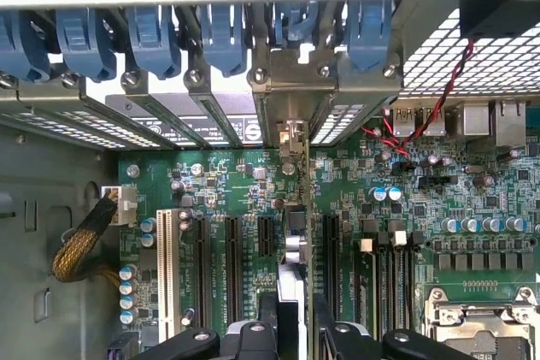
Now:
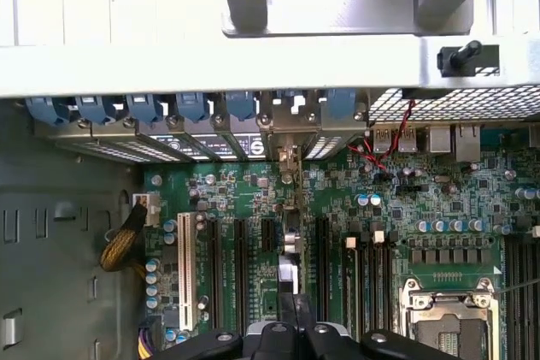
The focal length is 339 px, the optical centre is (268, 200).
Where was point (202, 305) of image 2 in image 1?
[187, 320]
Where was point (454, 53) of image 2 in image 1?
out of view
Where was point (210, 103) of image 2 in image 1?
[183, 52]
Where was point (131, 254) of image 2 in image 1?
[100, 259]
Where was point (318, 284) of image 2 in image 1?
[326, 294]
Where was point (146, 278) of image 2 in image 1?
[120, 287]
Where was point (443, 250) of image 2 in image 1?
[475, 255]
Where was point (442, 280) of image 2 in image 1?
[473, 289]
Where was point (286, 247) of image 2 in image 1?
[288, 252]
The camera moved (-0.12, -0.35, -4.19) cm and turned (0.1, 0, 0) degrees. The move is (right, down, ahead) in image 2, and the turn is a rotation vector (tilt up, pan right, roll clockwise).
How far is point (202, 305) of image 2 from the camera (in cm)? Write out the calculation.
Match in image 1: (187, 320)
Lens distortion: small
Without the rotation = (187, 320) rotated by (-0.1, 0, 0) degrees = (187, 321)
Disparity in y = 321 - 305 = 16 px
Pixels from centre = 321 - 200 = 121 px
Depth = (focal length × move down - pixels from centre × move ahead) / disparity = (339 × (-0.35) - 121 × (-4.19)) / 16 = (-118.65 - (-506.99)) / 16 = 388.34 / 16 = 24.3 cm
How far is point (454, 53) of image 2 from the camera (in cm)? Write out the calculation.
Match in image 1: out of view, so can't triangulate
Depth by eye ≈ 10.5 cm
